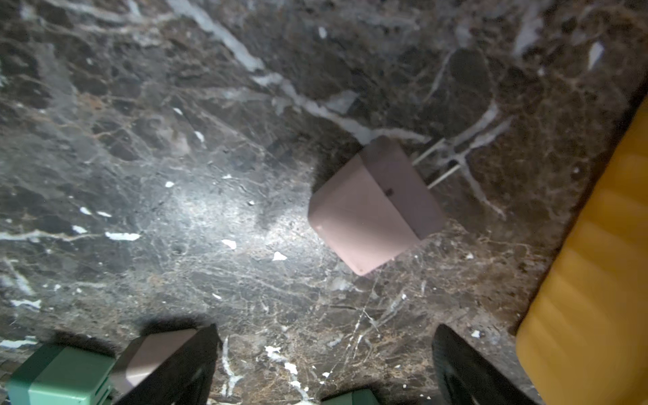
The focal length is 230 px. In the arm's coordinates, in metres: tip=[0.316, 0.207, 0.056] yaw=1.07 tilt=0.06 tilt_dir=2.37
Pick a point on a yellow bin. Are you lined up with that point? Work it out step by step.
Yellow bin: pixel (581, 345)
Where the gripper would land: (321, 266)
Gap right in the picture: about 0.129 m
Gap up in the picture: about -0.019 m
Picture right, in the arm's axes = (cos(yaw), sin(yaw)) = (cos(1.07), sin(1.07)) = (0.480, 0.877)
Picture up, in the arm's axes = (-sin(yaw), cos(yaw)) = (-0.877, 0.480)
Move = gap right * picture right + gap up * picture up = 0.129 * (0.480, 0.877) + (-0.019) * (-0.877, 0.480) = (0.079, 0.104) m
New position = tip + move = (0.316, 0.207) + (0.079, 0.104) = (0.395, 0.311) m
Distance to move = sqrt(0.079^2 + 0.104^2) = 0.131 m
Lined up (within 0.02 m)? 0.131 >= 0.02, so no
